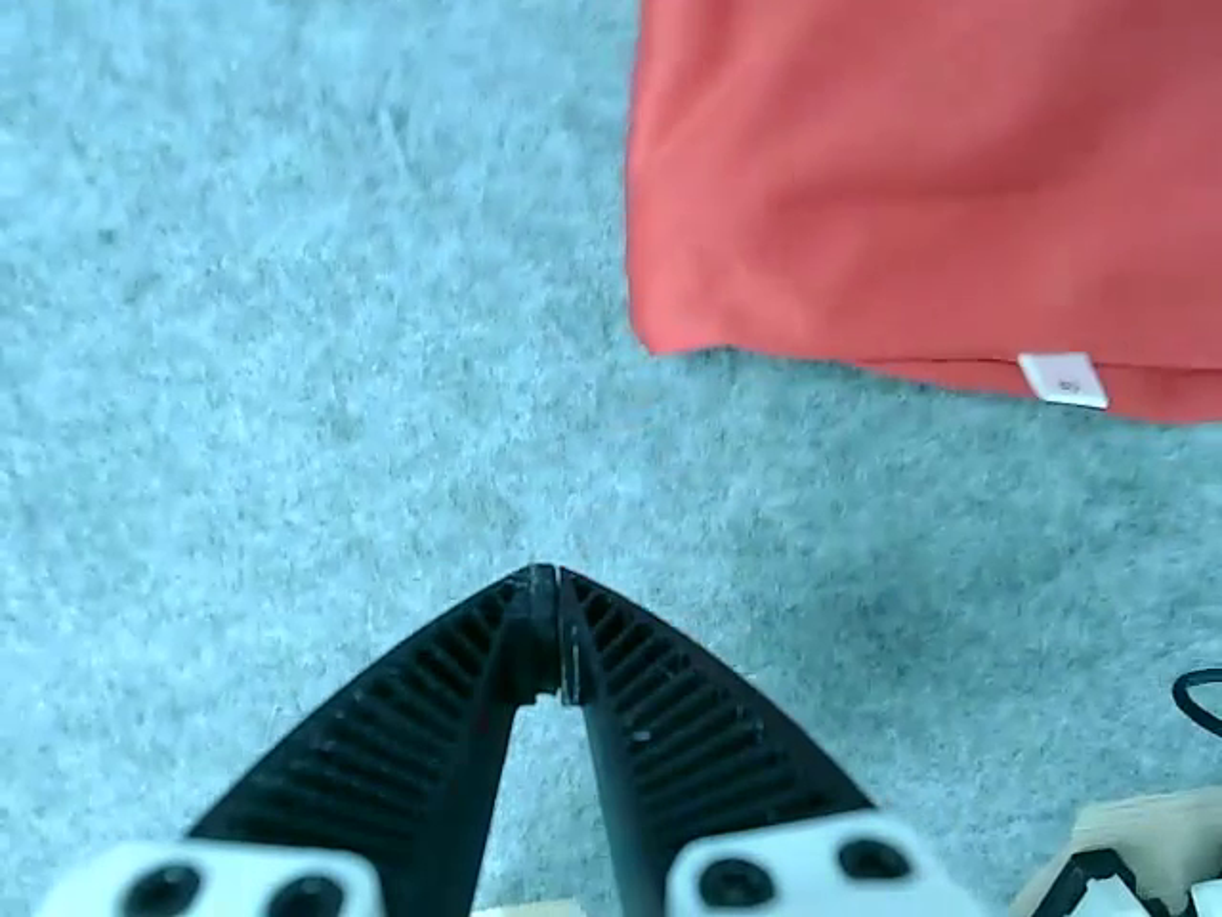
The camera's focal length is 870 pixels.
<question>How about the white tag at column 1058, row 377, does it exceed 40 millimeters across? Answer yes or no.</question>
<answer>No</answer>
